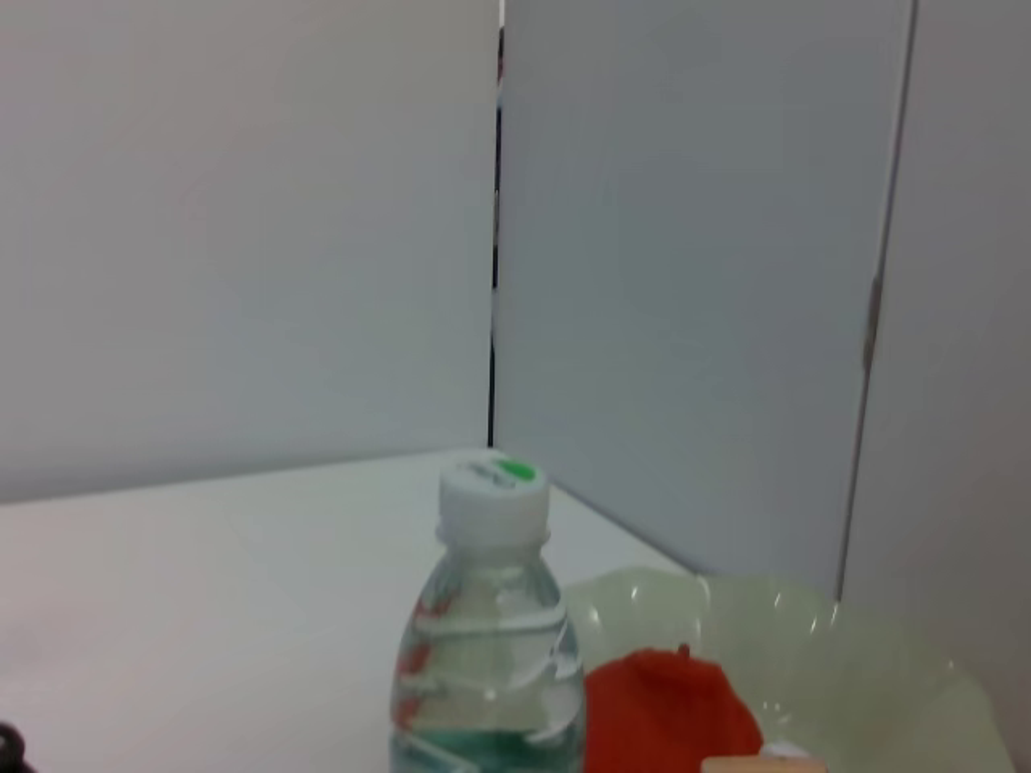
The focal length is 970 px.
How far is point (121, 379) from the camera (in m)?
0.736
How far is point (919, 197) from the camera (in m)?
0.459
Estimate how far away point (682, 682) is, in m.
0.381
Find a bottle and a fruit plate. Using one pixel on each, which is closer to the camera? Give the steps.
Bottle: at (492, 644), depth ≈ 28.1 cm
Fruit plate: at (902, 677), depth ≈ 43.0 cm
Depths: 28.1 < 43.0
Answer: bottle
